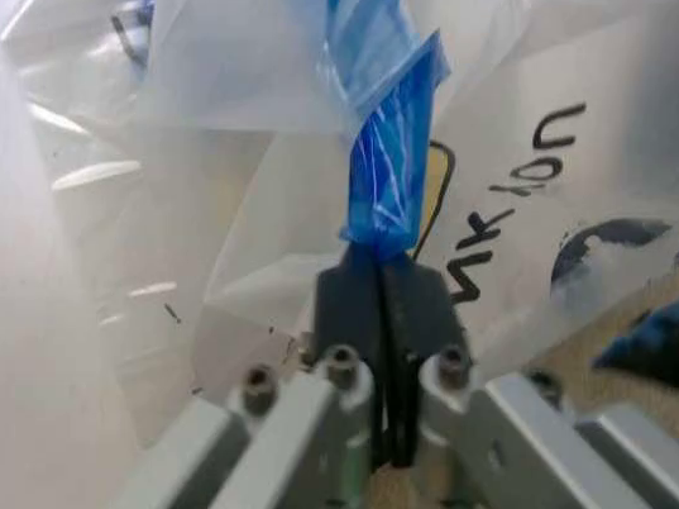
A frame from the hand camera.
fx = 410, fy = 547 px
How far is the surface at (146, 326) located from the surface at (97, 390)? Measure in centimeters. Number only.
8.6
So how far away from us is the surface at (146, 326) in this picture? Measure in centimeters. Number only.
30.7
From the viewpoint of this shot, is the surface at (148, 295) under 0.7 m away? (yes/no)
yes
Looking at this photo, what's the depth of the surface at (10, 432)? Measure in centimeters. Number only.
32.4
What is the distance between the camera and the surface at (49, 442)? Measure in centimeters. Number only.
34.3
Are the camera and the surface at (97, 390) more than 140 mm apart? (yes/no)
yes
